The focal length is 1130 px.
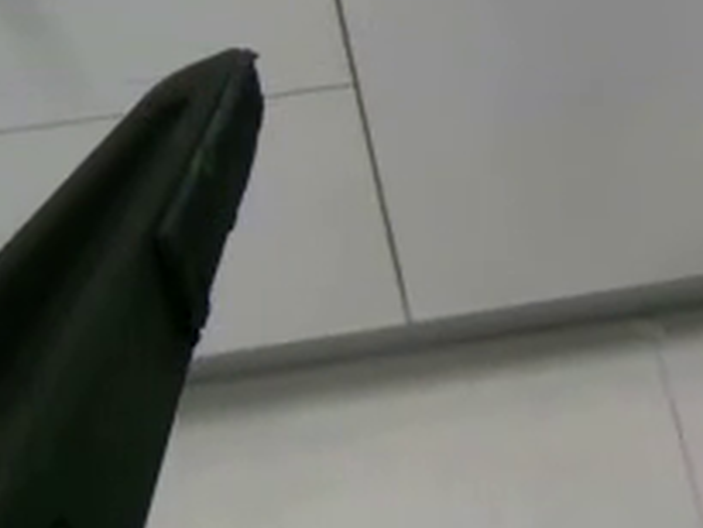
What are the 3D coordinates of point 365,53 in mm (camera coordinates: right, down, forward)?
(8, -108, 584)

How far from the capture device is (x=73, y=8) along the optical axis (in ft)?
1.849

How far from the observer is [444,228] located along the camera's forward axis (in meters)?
0.690

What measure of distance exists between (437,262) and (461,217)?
4.2 cm

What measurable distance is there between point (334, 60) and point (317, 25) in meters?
0.024

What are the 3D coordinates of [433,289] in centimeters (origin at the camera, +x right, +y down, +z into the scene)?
(5.5, 1.6, 73.4)

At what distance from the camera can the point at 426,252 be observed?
706 millimetres

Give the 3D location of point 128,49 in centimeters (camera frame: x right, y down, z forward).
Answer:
(-10.4, -10.5, 58.2)

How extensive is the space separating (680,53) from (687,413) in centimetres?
31.6

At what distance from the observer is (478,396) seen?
0.840 m

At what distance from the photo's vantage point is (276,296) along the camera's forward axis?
73.3 cm

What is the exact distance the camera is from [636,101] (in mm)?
615

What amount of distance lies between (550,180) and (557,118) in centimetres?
5.1

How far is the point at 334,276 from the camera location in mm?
720

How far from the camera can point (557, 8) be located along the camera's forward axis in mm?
564

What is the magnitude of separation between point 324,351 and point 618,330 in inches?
8.64

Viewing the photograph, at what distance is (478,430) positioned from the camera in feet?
2.710
